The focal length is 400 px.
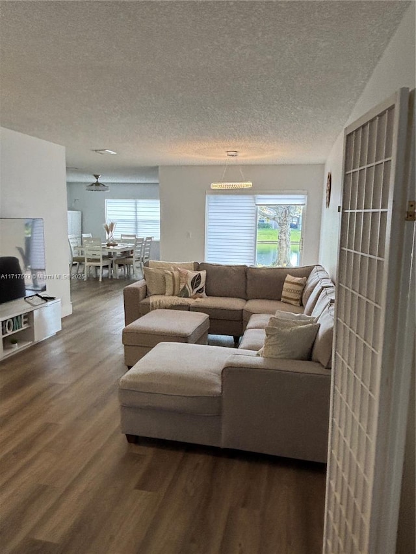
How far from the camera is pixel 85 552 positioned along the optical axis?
1.72 m

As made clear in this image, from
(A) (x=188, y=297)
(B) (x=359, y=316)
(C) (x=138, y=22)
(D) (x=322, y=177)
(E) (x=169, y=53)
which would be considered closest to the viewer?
(B) (x=359, y=316)

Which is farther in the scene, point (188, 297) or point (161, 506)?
point (188, 297)

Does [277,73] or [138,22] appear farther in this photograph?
[277,73]

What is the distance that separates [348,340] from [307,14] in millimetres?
1411

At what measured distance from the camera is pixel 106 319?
555 cm

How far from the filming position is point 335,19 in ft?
5.80

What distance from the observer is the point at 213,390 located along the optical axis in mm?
2377

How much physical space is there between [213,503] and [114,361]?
2.19 m

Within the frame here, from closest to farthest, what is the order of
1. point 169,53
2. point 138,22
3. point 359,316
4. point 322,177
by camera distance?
point 359,316
point 138,22
point 169,53
point 322,177

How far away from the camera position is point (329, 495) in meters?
1.63

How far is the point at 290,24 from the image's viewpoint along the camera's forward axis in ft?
5.98

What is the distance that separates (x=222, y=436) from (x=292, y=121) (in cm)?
278

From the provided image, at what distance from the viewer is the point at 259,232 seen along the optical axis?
695 centimetres

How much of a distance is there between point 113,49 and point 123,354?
292 centimetres

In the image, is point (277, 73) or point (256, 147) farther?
point (256, 147)

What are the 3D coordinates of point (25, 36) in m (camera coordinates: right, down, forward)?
(-0.92, -1.22, 2.00)

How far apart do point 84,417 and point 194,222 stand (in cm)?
461

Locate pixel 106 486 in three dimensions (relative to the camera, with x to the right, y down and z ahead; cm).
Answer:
(-55, 113, 214)

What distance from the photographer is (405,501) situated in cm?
144

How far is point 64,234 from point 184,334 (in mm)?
2787

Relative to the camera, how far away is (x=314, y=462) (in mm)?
2375

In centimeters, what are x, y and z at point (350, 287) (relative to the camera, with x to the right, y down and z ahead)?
(53, 4, 148)
